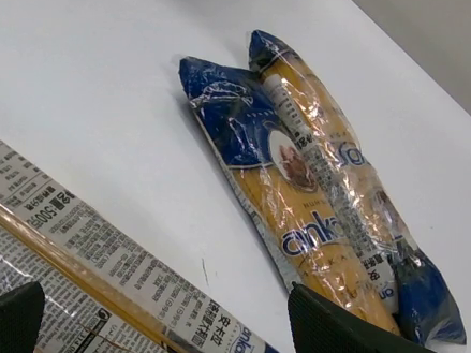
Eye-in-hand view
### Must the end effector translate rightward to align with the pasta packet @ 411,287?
Yes.

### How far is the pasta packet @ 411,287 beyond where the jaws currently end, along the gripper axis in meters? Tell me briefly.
Approx. 0.076m.

